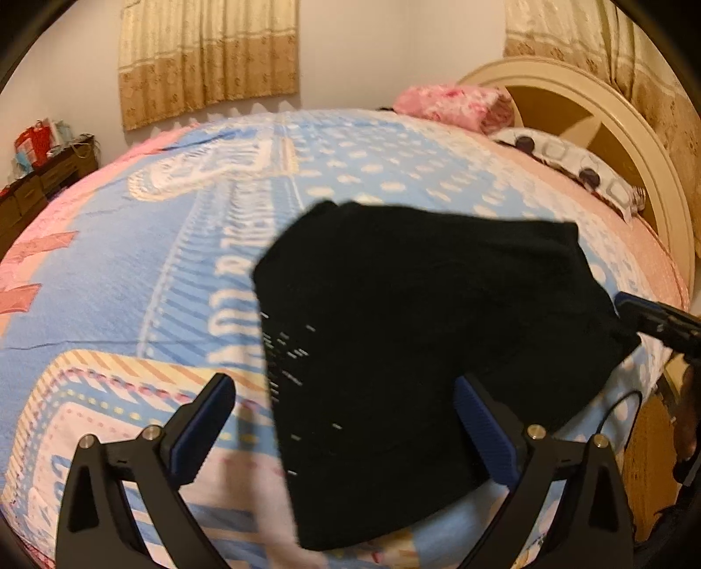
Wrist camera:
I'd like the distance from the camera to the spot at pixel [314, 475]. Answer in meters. 0.086 meters
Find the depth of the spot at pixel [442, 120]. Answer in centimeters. 95.8 centimeters
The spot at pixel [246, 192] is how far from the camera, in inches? 11.4 inches
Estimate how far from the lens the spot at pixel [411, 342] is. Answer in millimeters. 113 millimeters
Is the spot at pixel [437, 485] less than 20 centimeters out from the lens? Yes
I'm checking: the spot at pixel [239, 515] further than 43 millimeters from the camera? Yes
